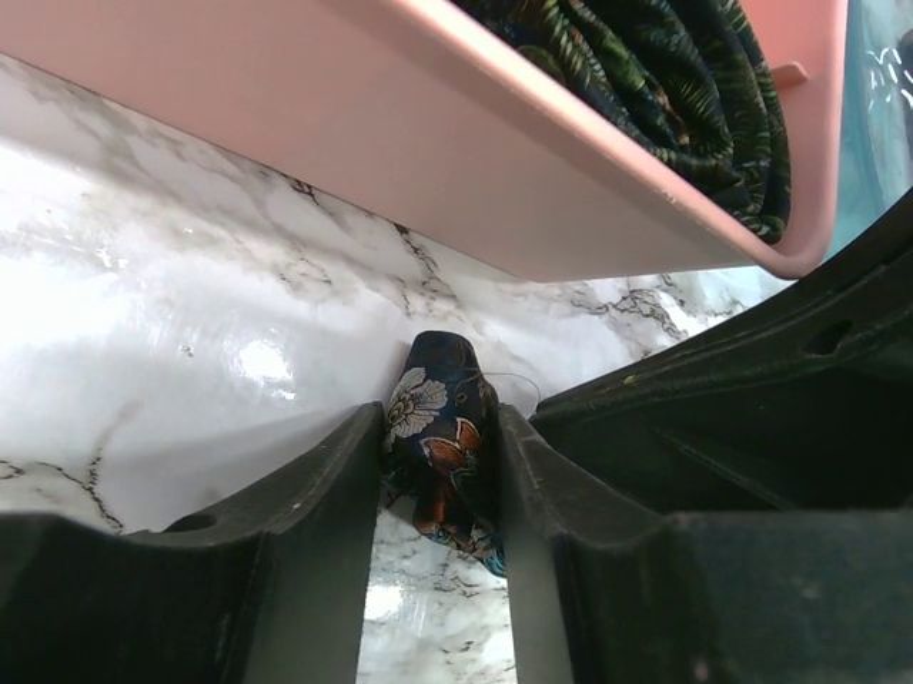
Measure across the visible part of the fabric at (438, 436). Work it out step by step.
Actual size ~ 5.5 cm
Endpoints: (434, 331), (444, 543)
Apparent size = sqrt((444 - 434)**2 + (543 - 331)**2) = 212 px
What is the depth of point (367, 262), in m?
0.156
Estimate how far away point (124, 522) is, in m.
0.118
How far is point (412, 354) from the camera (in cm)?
15.1
